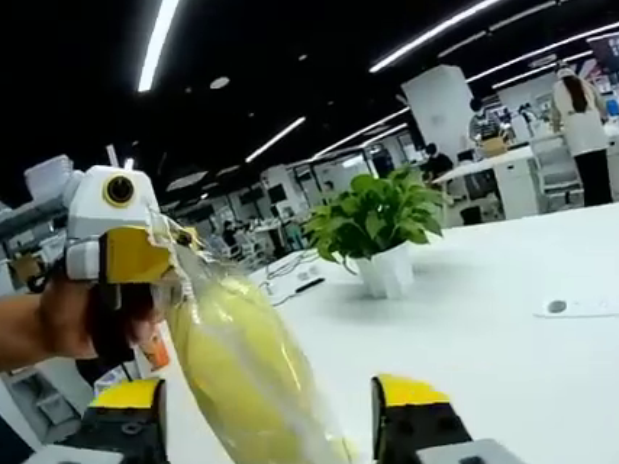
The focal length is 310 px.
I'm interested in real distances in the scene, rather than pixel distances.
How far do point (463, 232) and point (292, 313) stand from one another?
0.680 meters

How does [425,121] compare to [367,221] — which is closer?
[367,221]

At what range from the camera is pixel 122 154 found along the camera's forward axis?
3.688 meters

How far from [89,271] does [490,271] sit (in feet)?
2.554

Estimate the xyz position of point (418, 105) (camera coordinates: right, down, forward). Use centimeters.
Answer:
(211.4, -239.3, 520.9)

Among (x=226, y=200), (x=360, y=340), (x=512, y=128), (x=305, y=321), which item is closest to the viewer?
(x=360, y=340)

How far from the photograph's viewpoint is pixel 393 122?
566.3 centimetres

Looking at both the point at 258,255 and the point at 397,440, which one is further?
the point at 258,255

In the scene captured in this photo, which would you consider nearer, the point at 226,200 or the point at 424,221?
the point at 424,221

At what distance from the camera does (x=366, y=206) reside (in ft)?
2.346

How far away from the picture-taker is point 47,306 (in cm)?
17.6

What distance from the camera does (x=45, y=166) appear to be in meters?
1.716

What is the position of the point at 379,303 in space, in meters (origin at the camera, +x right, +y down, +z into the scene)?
(0.182, 0.182, 0.762)

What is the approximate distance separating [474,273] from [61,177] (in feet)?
8.708

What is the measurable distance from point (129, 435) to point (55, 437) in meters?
2.880

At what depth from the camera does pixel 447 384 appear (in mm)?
378

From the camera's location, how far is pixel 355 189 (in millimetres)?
712

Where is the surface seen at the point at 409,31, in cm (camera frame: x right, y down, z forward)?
(145.1, -271.9, 335.9)

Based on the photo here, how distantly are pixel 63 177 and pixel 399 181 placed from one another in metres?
2.415

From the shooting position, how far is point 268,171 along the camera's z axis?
20.082 feet

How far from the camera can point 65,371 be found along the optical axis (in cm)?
95.6

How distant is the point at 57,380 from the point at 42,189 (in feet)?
5.317

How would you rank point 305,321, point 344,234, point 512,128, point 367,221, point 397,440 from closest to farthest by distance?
point 397,440 < point 367,221 < point 344,234 < point 305,321 < point 512,128
